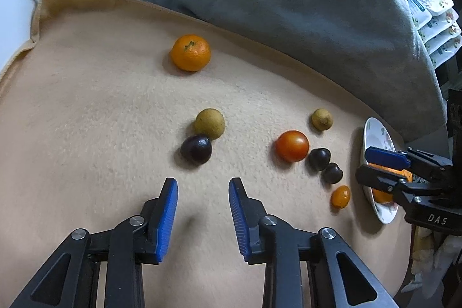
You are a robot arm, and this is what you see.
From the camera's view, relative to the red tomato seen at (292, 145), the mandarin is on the left.
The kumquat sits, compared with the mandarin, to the right in the photo.
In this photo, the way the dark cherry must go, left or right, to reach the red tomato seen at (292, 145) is right.
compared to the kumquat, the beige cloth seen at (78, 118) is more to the left in this shot.
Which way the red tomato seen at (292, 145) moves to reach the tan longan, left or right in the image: left.
